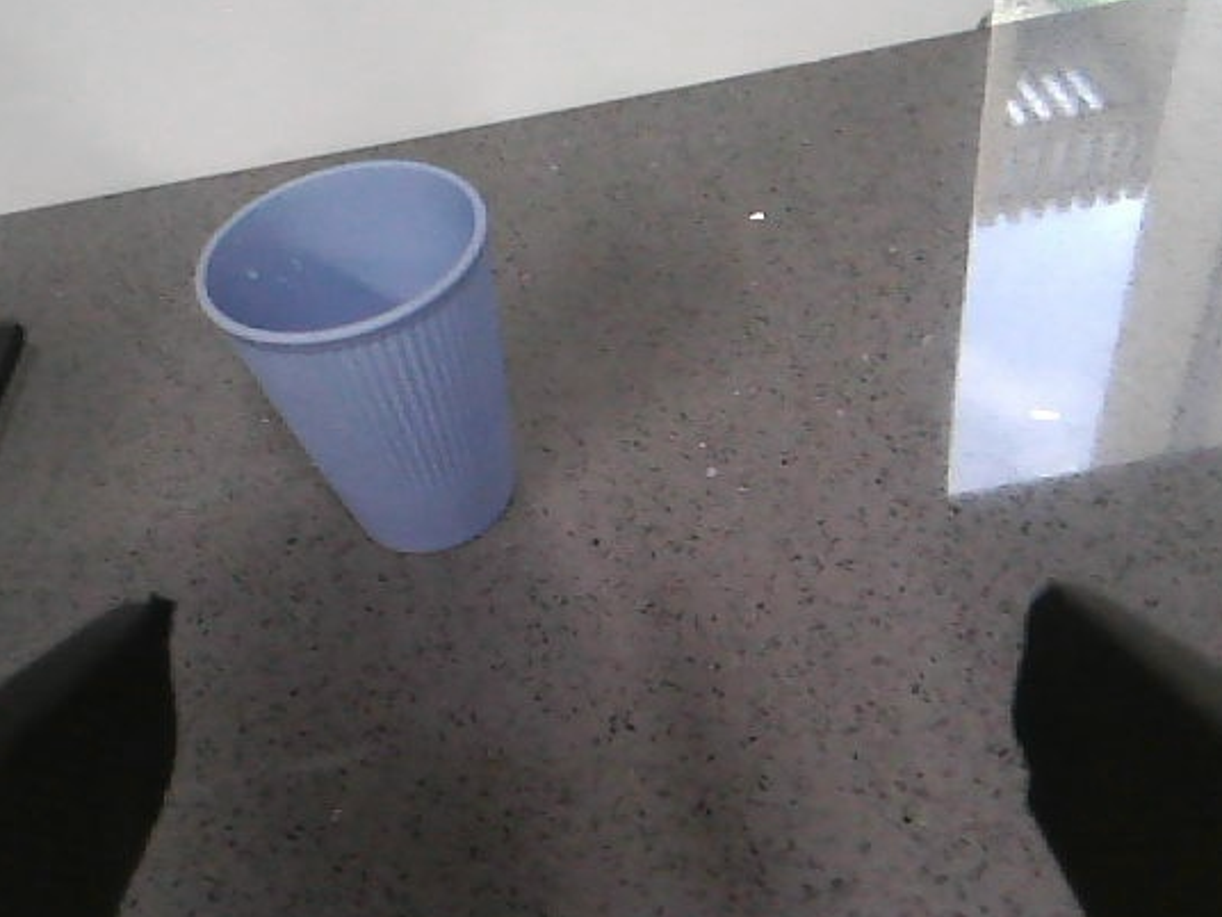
Q1. Please work out how wide the light blue ribbed cup is. I need it in centimeters.
A1. 7

Q2. Report the longest visible dimension of the light blue ribbed cup. I need it in centimeters.
A2. 12

